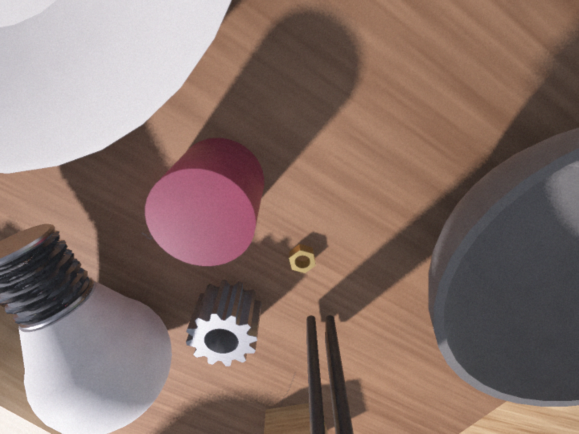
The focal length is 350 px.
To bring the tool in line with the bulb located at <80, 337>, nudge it left.
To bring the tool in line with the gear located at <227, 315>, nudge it left.
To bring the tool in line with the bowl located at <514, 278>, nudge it right.
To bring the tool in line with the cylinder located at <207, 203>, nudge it left.
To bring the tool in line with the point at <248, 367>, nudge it left.
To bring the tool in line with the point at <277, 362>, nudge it left.
